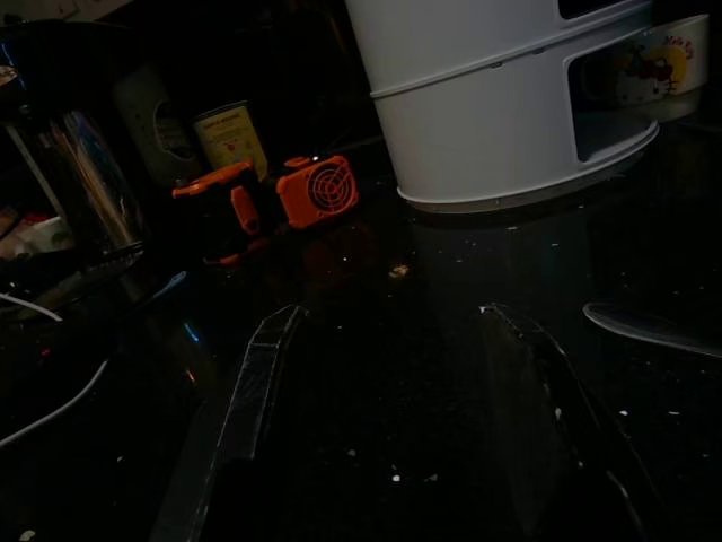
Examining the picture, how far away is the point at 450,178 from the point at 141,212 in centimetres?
31.0

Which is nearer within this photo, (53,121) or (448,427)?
(448,427)

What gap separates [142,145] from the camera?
18.10 inches

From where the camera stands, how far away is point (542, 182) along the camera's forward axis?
33.6 centimetres

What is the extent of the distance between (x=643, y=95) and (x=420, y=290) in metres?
0.314

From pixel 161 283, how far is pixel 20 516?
26.8cm

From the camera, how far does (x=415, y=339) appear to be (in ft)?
0.750

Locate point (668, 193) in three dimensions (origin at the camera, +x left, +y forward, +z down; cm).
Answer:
(-19.6, 29.0, -4.6)

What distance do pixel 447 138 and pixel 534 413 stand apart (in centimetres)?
30.0

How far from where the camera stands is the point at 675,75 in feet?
1.311

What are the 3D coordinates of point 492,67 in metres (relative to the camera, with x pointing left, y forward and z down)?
(-0.088, 0.309, -0.135)

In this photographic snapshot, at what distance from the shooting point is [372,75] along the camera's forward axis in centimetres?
37.8

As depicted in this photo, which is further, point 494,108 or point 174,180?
point 174,180

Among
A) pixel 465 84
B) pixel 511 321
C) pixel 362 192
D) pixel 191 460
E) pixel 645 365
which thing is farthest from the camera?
pixel 362 192

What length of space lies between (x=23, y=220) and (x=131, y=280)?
1.022 feet

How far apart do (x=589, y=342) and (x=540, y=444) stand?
0.133 metres

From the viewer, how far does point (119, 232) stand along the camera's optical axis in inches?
18.05

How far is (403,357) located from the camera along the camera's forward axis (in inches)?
8.58

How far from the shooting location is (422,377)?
0.201m

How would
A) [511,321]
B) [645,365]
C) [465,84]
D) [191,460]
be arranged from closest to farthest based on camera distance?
[191,460], [511,321], [645,365], [465,84]

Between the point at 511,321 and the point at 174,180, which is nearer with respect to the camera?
the point at 511,321

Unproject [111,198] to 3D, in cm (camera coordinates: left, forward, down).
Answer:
(24.8, 45.0, -6.7)

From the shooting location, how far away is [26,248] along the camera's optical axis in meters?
0.612
